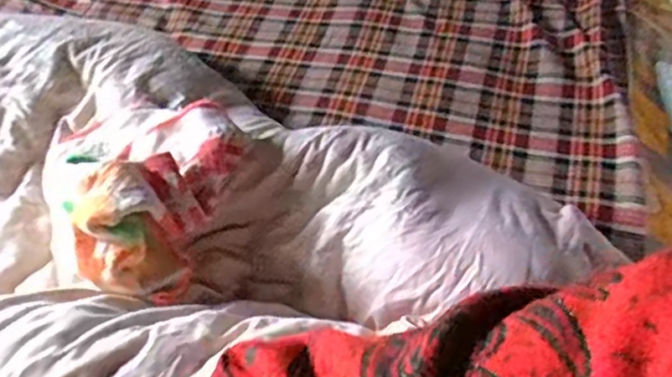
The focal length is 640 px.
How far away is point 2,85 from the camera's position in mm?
813

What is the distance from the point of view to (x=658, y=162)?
76.4 centimetres

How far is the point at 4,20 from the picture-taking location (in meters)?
0.90

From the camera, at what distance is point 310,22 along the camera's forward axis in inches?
38.82

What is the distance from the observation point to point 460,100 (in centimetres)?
84.8

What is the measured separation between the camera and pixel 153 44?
848mm

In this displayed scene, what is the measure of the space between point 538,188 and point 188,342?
1.535 feet

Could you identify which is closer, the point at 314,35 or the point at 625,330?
the point at 625,330

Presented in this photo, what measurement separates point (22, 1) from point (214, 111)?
24.18 inches

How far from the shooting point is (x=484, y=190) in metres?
0.62

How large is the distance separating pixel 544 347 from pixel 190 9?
3.143 feet

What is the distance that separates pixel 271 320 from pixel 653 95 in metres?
0.60

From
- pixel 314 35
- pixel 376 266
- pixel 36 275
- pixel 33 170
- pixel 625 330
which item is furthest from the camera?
pixel 314 35

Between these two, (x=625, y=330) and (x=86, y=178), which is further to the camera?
(x=86, y=178)

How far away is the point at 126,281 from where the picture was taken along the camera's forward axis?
57.4 centimetres

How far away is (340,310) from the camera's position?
1.980ft

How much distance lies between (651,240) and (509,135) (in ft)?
0.68

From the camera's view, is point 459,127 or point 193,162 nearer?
point 193,162

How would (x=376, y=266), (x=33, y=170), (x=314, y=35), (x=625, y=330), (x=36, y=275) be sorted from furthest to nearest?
(x=314, y=35), (x=33, y=170), (x=36, y=275), (x=376, y=266), (x=625, y=330)

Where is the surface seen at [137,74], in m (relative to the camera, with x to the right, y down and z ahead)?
(-0.251, -0.144, 0.804)

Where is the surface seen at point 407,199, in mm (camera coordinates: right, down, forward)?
(66, 10, 592)

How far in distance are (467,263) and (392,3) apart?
562 mm

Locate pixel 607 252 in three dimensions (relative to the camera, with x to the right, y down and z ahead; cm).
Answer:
(25.2, 6.0, 59.8)
